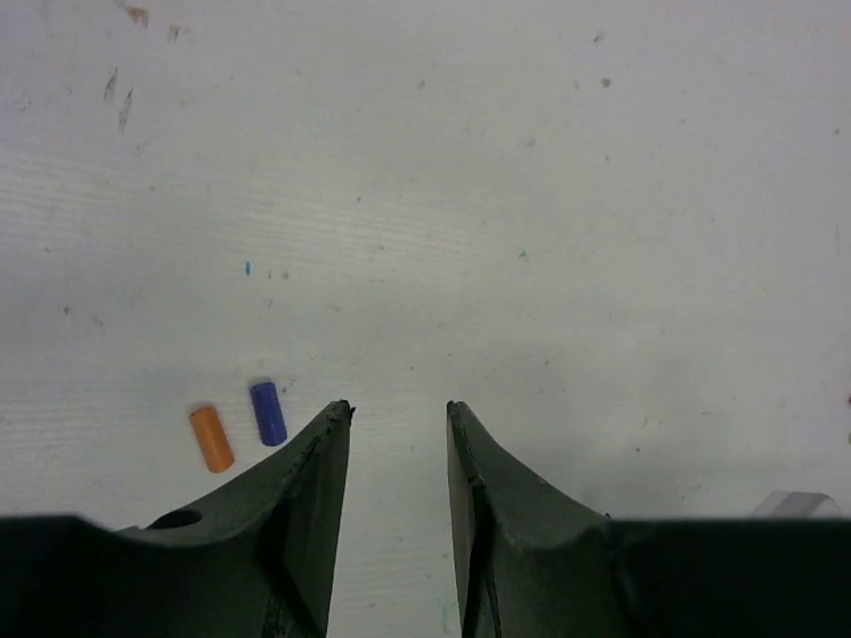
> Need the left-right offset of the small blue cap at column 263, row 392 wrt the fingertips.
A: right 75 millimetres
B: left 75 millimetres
B
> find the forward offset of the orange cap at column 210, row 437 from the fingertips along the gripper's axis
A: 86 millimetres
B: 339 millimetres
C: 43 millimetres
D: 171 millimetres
C
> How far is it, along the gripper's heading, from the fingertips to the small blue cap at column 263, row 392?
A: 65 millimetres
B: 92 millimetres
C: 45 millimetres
A
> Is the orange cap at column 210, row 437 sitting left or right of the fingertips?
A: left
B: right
A
